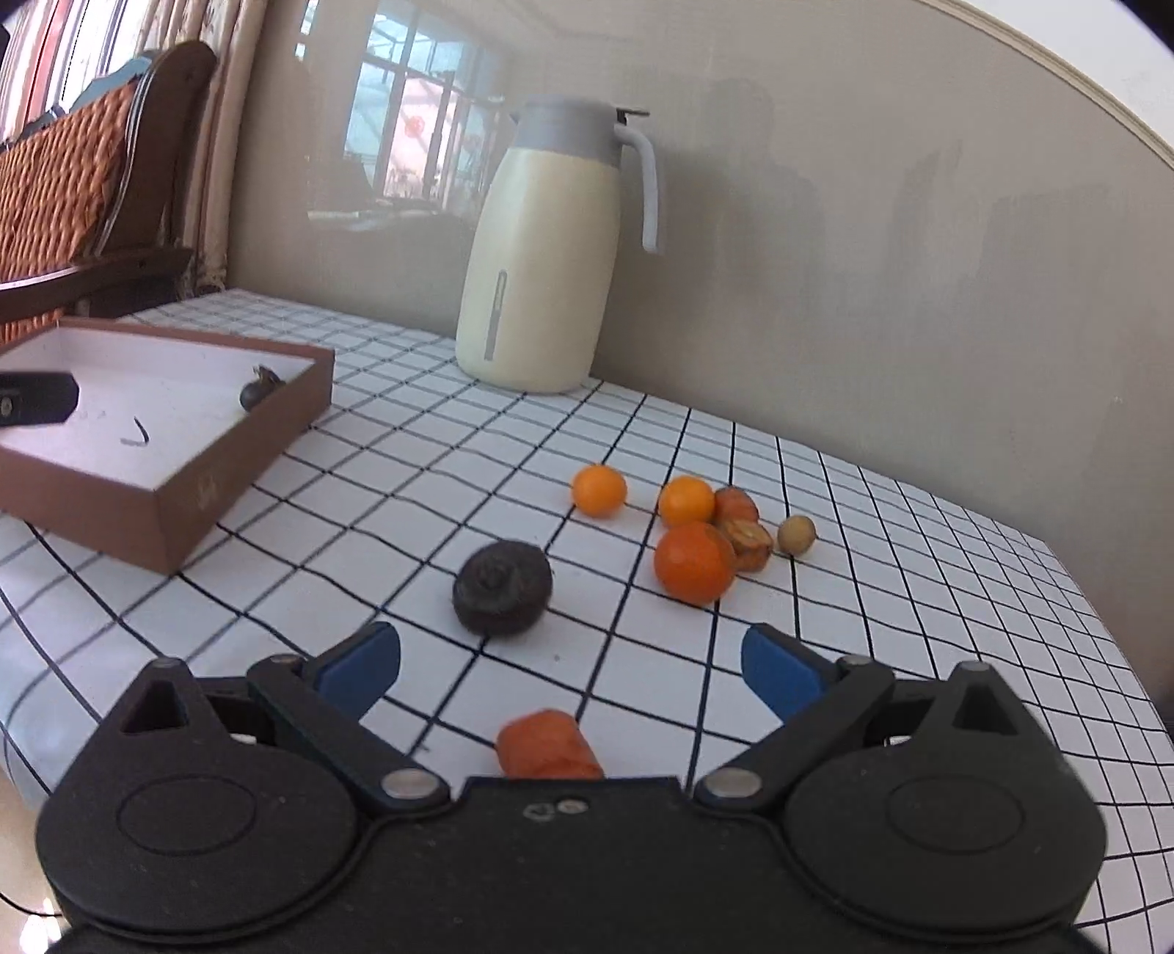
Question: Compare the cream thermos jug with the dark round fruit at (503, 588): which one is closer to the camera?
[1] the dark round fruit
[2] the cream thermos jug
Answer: 1

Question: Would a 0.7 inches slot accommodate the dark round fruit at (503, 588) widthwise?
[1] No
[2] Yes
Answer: 1

